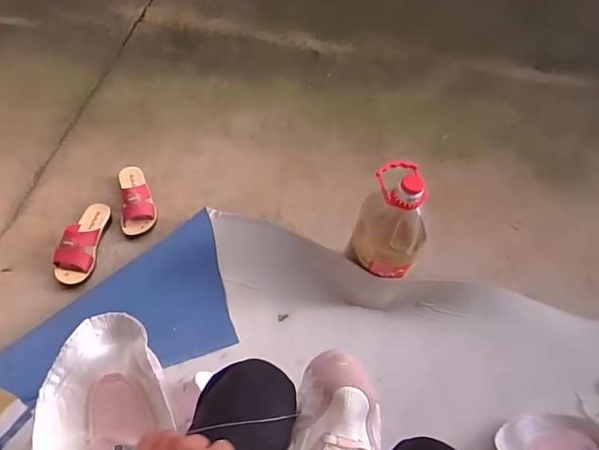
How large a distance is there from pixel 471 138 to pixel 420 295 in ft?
2.085

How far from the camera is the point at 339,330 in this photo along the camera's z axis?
1026 mm

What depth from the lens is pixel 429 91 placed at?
1.637 metres

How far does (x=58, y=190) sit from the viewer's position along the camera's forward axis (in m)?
1.154

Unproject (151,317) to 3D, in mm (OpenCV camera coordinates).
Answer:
(-328, 205, 932)

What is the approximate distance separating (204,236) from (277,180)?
35.9 centimetres

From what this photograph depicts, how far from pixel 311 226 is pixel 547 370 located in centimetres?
65.1

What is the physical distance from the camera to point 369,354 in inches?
39.54

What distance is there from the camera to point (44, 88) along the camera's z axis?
58.37 inches

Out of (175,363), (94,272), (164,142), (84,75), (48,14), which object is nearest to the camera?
(175,363)

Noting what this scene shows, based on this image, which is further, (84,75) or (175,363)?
(84,75)

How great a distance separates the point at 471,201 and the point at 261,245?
28.16 inches

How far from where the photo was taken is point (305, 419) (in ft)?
1.662

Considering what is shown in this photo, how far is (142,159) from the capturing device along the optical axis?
1.278m

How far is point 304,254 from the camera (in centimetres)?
103.3

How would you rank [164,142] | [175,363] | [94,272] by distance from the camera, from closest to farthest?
[175,363] < [94,272] < [164,142]

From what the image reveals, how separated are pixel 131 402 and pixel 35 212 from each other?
2.658ft

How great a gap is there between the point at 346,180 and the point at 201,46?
0.841 meters

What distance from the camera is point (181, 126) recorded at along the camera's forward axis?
1.387 m

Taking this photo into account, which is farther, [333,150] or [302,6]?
[302,6]

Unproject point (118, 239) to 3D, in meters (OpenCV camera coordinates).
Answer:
(-0.466, 0.037, 1.075)

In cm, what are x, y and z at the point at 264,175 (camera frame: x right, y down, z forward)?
(-10.6, -15.2, 130.0)

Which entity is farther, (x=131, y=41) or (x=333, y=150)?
(x=131, y=41)
